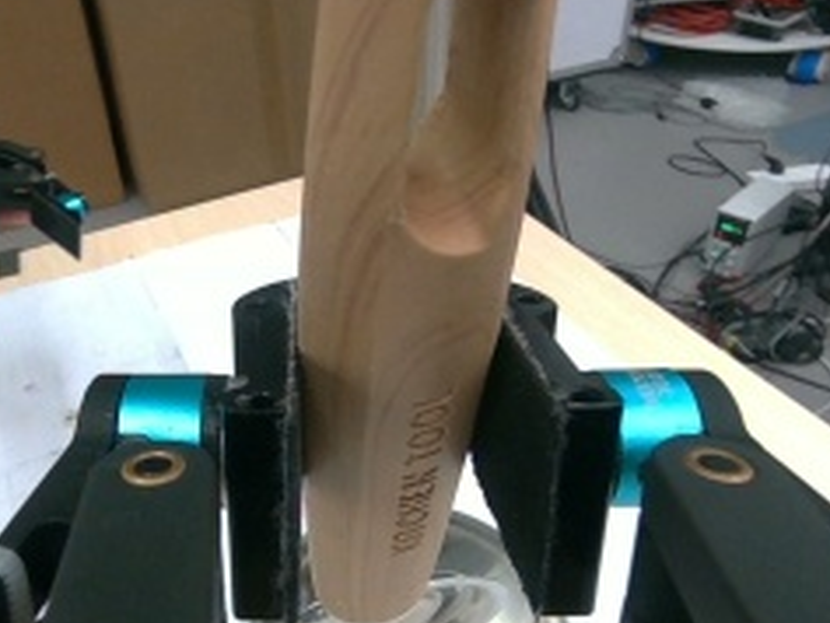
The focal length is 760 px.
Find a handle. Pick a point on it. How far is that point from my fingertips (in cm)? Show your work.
Where the fingertips would meet: at (367, 358), depth ~ 11.2 cm
Handle: at (436, 229), depth ~ 7.8 cm
Forward = object depth - fingertip depth = 7.8 - 11.2 = -3.4 cm
Right of the fingertips ~ 0.4 cm
Down from the fingertips ~ -1.5 cm
Distance = sqrt(forward**2 + right**2 + down**2) = sqrt((-3.4)**2 + 0.4**2 + (-1.5)**2) = 3.7 cm
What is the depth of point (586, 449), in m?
0.08
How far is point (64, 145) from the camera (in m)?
1.97
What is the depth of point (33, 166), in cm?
41.0
